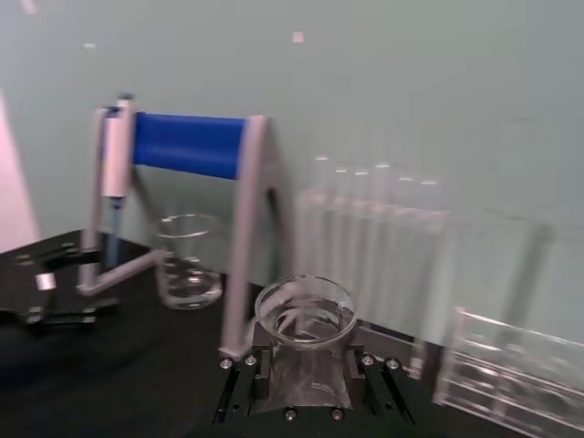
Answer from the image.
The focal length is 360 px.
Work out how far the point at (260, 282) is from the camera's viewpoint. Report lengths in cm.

58.2

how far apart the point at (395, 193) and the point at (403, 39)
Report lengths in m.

0.159

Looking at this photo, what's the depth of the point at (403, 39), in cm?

36.7

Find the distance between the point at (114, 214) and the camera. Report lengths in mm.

493

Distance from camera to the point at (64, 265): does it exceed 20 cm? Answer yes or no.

Yes.

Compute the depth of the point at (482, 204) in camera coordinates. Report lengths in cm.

37.6

